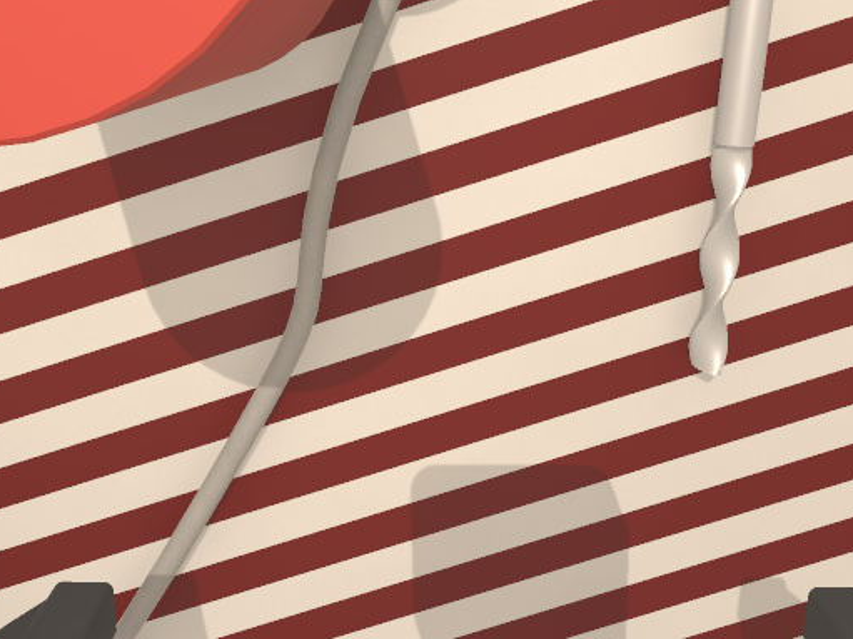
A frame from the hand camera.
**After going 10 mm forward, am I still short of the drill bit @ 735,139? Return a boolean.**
True

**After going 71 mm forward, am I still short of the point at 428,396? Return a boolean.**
False

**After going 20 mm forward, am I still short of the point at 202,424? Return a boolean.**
True

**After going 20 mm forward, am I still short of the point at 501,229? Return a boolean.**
True

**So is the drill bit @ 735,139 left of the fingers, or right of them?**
Right

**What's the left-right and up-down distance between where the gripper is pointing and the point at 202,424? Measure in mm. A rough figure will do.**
Left by 43 mm, up by 14 mm

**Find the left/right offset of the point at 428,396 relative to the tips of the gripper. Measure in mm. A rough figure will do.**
Left by 4 mm

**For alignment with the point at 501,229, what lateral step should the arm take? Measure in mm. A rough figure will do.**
Right by 8 mm

